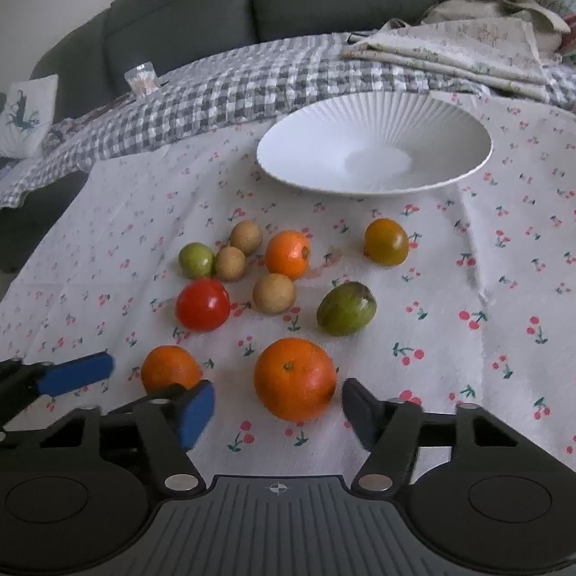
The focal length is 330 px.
How wide does the hand have to open to take the green mango near [348, 306]? Answer in centimeters. A rough figure will do. Reply in plain English.

About 3 cm across.

Determine the distance from the green mango near [348, 306] to the red tomato near [203, 301]. Answer in centimeters. A rough figure will do. Reply in plain English.

approx 9 cm

Find the depth of the red tomato. Answer in centimeters. A rough figure will do. Reply in plain English.

The camera is 20 cm from the red tomato.

How far does the camera sit from the grey checked blanket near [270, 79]? Answer in centimeters. A rough figure will do. Reply in plain English.

Approximately 40 cm.

